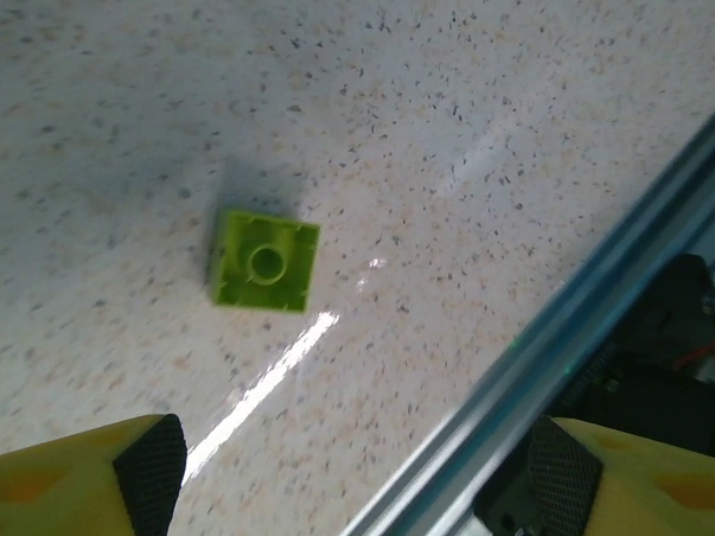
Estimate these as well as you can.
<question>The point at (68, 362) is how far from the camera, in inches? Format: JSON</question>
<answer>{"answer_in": 5.9}</answer>
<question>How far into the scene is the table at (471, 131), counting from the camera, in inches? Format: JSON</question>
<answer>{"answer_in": 8.0}</answer>
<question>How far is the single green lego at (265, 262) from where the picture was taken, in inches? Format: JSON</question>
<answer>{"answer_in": 6.0}</answer>
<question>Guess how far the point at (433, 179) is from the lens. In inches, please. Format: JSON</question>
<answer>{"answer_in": 7.8}</answer>
